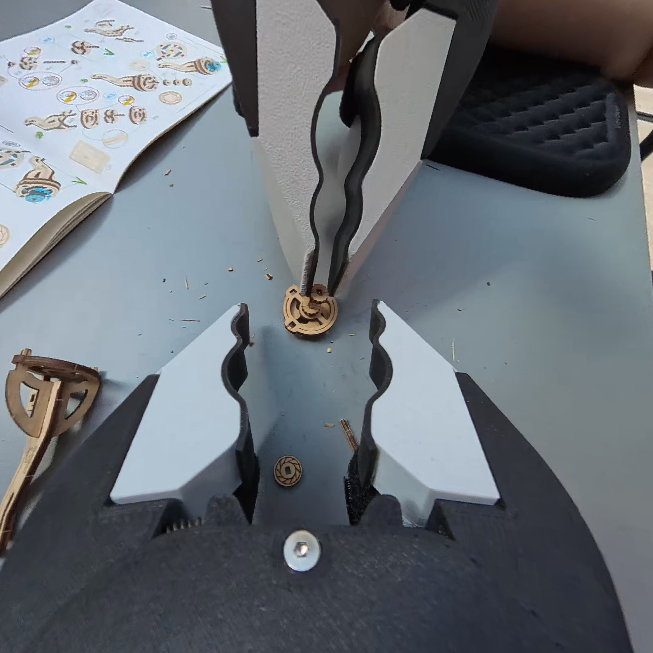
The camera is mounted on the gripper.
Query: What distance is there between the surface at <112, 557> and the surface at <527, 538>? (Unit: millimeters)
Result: ~72 millimeters
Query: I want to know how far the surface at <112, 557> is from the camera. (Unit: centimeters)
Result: ~5.0 centimeters
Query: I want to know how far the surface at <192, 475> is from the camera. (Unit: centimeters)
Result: ~6.3 centimeters
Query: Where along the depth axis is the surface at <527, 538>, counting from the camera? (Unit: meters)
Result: ~0.056 meters
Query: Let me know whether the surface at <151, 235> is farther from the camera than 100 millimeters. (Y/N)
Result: Y
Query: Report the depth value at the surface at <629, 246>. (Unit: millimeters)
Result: ~217 millimeters
